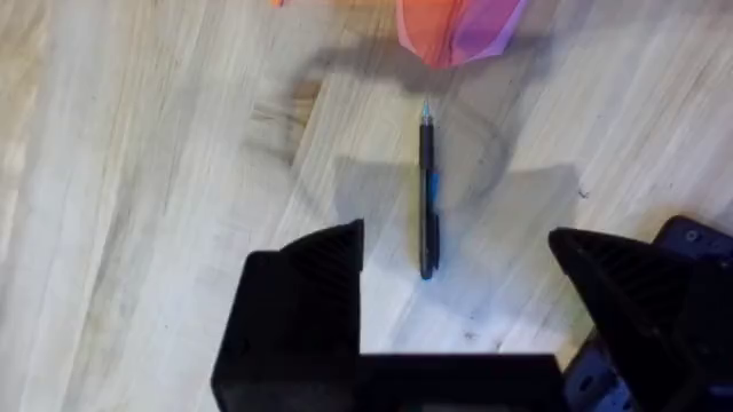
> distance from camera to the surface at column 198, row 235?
37.5 centimetres
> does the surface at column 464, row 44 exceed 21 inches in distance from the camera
no
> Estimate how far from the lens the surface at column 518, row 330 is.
35.9 centimetres
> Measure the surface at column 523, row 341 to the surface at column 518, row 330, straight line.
1.2 centimetres
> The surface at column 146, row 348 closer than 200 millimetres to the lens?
no
